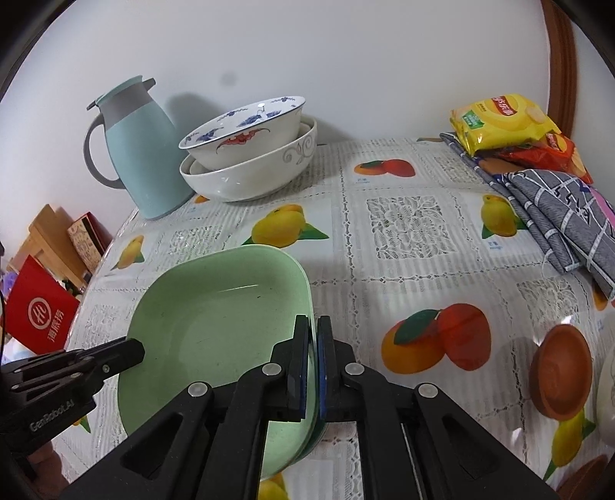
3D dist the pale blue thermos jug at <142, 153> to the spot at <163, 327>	268 millimeters.
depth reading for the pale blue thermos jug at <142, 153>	257 millimeters.
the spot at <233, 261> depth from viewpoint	167 millimeters.
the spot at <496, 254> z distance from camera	175 millimeters.
